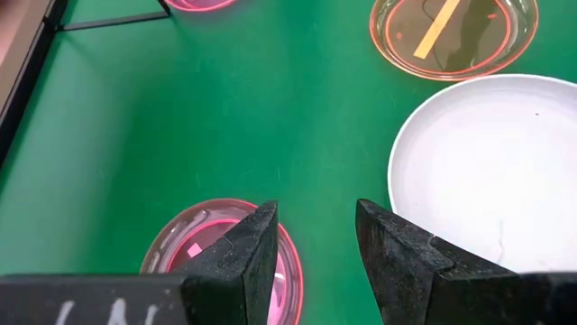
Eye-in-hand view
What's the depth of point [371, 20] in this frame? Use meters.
0.337 m
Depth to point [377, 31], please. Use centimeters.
33.0 cm
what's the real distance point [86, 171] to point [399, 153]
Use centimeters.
35.6 cm
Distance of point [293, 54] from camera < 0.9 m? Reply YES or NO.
YES
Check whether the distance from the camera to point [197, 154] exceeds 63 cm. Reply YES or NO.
NO
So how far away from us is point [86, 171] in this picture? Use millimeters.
348 mm
